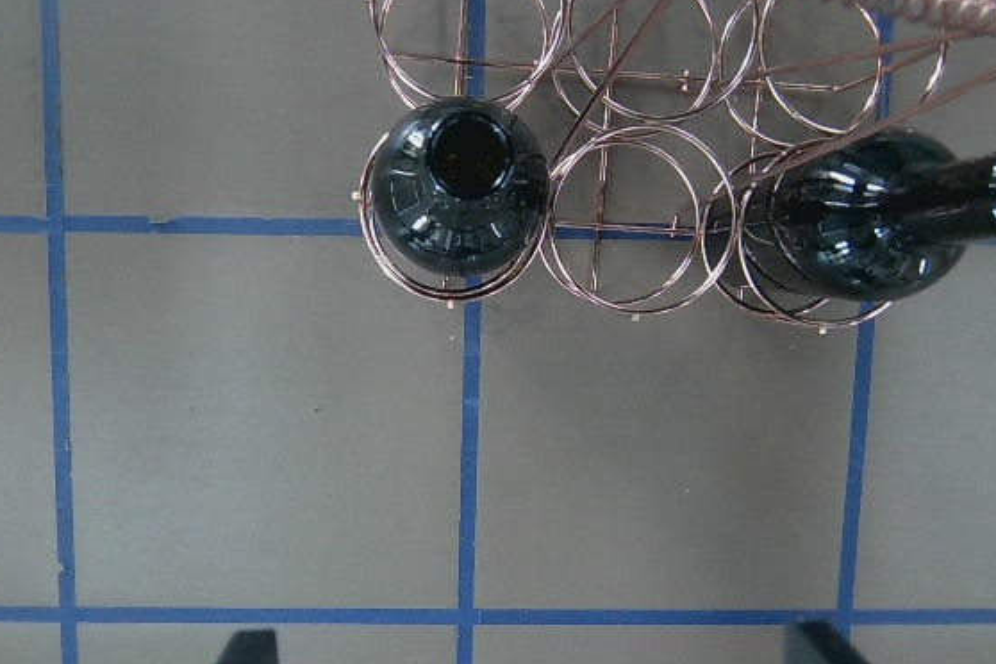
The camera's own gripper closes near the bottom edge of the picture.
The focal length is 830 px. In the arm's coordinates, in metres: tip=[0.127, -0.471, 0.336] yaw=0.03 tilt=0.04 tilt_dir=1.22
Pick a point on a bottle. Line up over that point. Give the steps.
Bottle: at (457, 181)
Going straight down, the gripper lands at: (478, 401)
Error right in the picture ≈ -0.012 m
Error up in the picture ≈ 0.098 m
Picture right, in the arm's axes = (cos(yaw), sin(yaw)) = (cos(0.03), sin(0.03)) = (1.000, 0.030)
Picture up, in the arm's axes = (-sin(yaw), cos(yaw)) = (-0.030, 1.000)
Move = error right × picture right + error up × picture up = -0.012 × (1.000, 0.030) + 0.098 × (-0.030, 1.000) = (-0.015, 0.098) m
Target = tip + move = (0.127, -0.471) + (-0.015, 0.098) = (0.112, -0.373) m
Length of the move = √((-0.015)² + 0.098²) = 0.099 m
Lined up already (within 0.02 m)? 0.099 ≥ 0.02, so no
